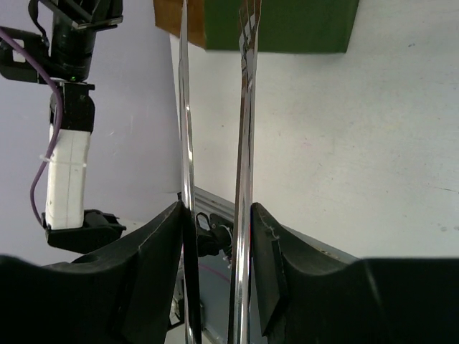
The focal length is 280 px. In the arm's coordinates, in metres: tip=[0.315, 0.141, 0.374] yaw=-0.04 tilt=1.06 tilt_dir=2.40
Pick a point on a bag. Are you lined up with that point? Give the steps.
Bag: pixel (280, 26)
Going straight down, the gripper lands at: (452, 144)
Offset right in the image ≈ -0.154 m
Offset up in the image ≈ 0.139 m
Image right, in the arm's axes = (cos(yaw), sin(yaw)) = (cos(-0.04), sin(-0.04)) = (0.999, -0.040)
Image up, in the arm's axes = (-sin(yaw), cos(yaw)) = (0.040, 0.999)
Move = offset right × image right + offset up × image up = -0.154 × (0.999, -0.040) + 0.139 × (0.040, 0.999) = (-0.148, 0.145) m
Target = tip + move = (0.315, 0.141) + (-0.148, 0.145) = (0.167, 0.286) m
Distance to move = √((-0.148)² + 0.145²) = 0.207 m
Lined up (within 0.02 m)? 0.207 ≥ 0.02, so no
